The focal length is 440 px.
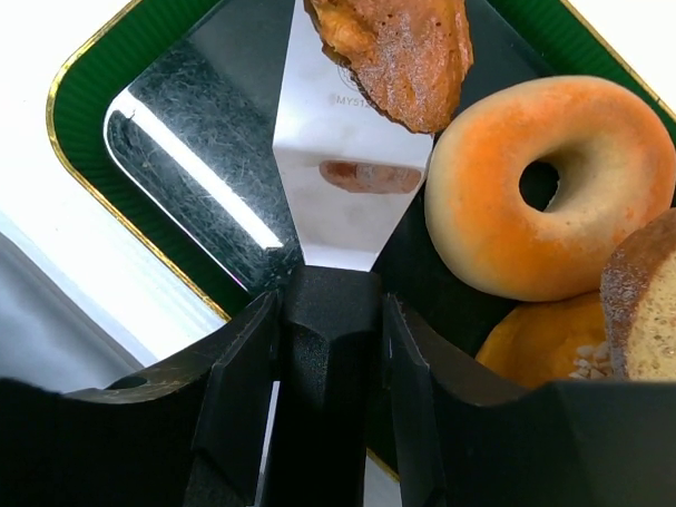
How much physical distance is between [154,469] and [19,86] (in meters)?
0.181

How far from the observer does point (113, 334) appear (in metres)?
0.174

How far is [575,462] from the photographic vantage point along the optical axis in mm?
31

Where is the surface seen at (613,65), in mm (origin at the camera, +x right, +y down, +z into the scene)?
(112, -77, 172)

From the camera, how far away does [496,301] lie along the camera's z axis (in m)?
0.184

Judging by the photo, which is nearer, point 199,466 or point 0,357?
point 199,466

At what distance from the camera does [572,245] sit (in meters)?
0.144

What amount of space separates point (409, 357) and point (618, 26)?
0.645ft

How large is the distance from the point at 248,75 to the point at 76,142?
70 millimetres

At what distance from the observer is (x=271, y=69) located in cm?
17.9

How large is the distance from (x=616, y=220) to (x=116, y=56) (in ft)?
0.626

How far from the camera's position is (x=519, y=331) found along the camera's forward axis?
0.535 feet

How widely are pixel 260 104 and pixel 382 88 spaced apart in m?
0.052

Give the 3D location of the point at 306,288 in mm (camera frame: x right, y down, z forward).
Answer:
(-9, 10, 133)

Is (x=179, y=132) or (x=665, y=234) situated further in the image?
(x=179, y=132)

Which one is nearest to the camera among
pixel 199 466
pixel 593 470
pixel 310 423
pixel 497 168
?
pixel 593 470

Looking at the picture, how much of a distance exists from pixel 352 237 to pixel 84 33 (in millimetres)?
140

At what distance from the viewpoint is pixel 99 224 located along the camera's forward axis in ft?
0.577

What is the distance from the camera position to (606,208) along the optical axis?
0.147 m

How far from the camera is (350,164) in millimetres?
160

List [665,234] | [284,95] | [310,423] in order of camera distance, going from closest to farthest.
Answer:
[665,234], [310,423], [284,95]

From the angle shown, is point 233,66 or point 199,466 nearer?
point 199,466

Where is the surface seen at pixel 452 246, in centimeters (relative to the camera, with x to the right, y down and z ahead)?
(4.0, -0.2, 15.1)
